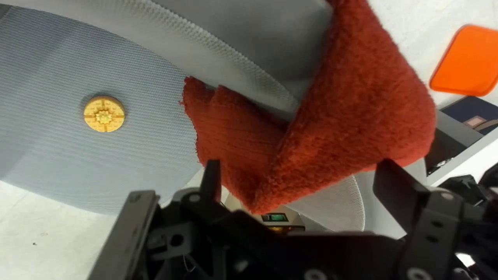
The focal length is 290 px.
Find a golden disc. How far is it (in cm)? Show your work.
Pixel: (104, 114)
Endpoints: (104, 96), (104, 132)
Span in pixels = 132 - 96 = 36 px
Physical span ≈ 7.7 cm
Depth = focal length × physical span / span in pixels = 290 × 7.7 / 36 = 62.0 cm
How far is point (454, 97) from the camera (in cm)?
138.5
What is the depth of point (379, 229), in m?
0.272
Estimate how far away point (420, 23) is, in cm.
110.9
